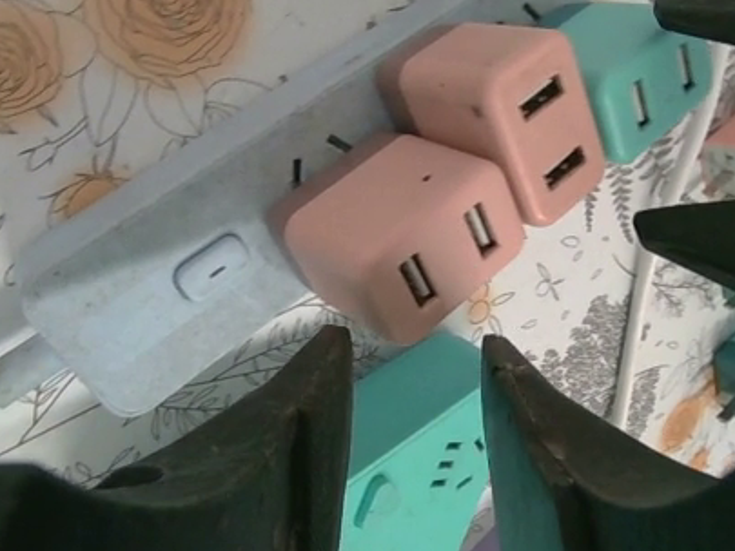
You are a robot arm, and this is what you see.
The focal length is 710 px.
camera to the point at (509, 91) distance pls
I need it in cm. Return JSON. Answer: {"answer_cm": 14.2}
How far does the point at (509, 91) sit from the point at (688, 91)? I need it in cm. Return JSON. Answer: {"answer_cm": 6.0}
Which of the point at (688, 91) and the point at (309, 385) is at the greater distance from the camera? Return JSON. Answer: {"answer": "point at (688, 91)"}
Is the point at (24, 31) more than 7 cm from where the picture was taken? Return JSON. Answer: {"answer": true}
